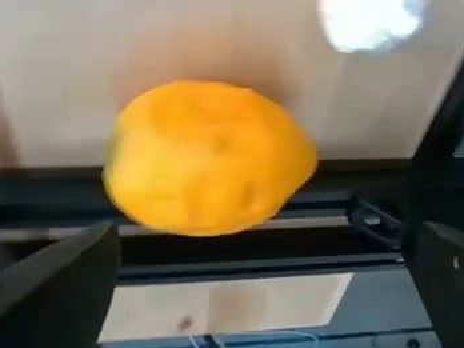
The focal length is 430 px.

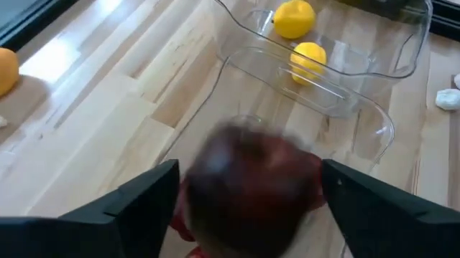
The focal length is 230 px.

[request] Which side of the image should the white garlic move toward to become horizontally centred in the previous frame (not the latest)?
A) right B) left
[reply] B
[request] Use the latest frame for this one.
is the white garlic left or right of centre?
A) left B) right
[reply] B
